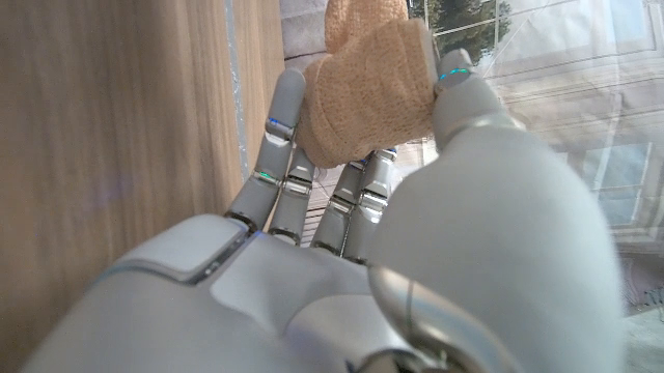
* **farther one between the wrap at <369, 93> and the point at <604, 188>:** the point at <604, 188>
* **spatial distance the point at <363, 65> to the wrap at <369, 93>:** 1 centimeter
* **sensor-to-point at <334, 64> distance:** 11 centimeters
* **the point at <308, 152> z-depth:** 12 centimeters
